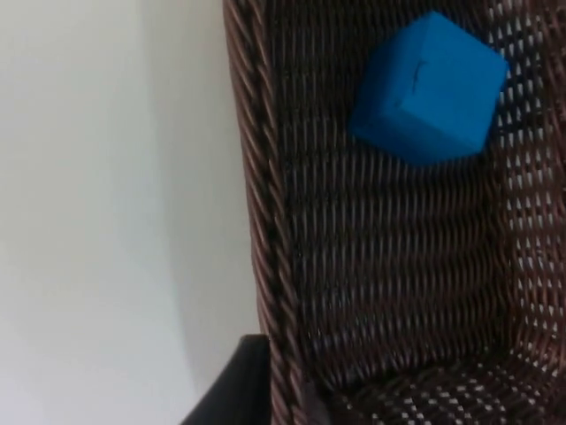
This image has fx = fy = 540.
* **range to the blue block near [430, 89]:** 9.9 inches
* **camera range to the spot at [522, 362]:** 12.3 inches
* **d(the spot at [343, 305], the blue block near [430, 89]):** 4.7 inches
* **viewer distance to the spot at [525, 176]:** 12.1 inches
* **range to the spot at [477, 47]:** 10.3 inches
